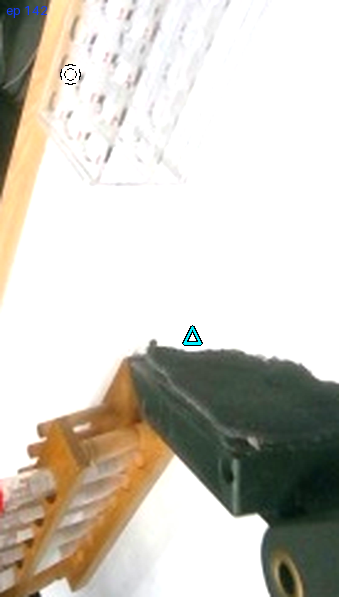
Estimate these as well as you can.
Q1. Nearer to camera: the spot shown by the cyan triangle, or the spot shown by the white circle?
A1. the spot shown by the white circle

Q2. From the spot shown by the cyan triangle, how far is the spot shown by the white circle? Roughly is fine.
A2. ~180 mm

